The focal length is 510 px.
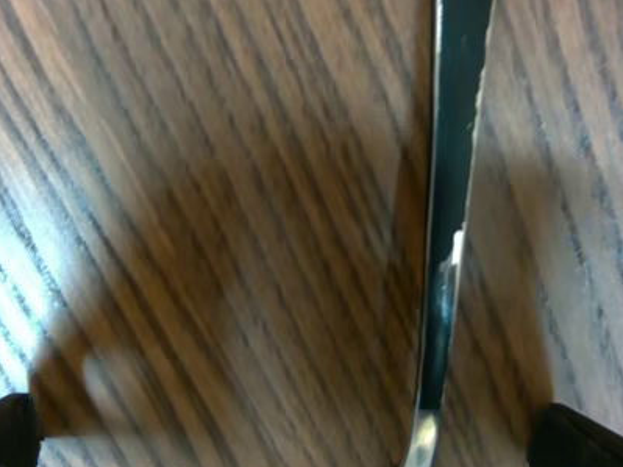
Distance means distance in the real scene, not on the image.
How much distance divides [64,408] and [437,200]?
79 millimetres

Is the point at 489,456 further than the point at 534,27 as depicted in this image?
Yes

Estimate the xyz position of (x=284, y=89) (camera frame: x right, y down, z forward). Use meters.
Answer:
(-0.004, -0.022, 0.079)

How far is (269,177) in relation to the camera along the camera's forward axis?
0.083m

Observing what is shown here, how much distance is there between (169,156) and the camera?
8.2 centimetres

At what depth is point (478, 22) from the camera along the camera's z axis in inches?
2.98

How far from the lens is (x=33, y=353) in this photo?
91 mm

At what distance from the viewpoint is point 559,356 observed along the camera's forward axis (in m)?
0.094

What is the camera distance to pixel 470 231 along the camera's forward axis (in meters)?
0.087

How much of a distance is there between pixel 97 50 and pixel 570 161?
77 millimetres

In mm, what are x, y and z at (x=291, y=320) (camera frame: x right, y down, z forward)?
(-4, 16, 90)

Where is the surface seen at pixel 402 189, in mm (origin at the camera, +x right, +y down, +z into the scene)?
(15, -7, 84)

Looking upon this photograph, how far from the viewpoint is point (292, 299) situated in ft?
0.293

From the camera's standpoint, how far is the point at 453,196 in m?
0.083

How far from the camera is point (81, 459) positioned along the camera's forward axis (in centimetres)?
9.8

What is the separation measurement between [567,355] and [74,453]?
96 millimetres

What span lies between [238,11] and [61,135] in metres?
0.034

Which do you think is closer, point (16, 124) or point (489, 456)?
point (16, 124)

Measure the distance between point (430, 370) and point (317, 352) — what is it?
0.021 m
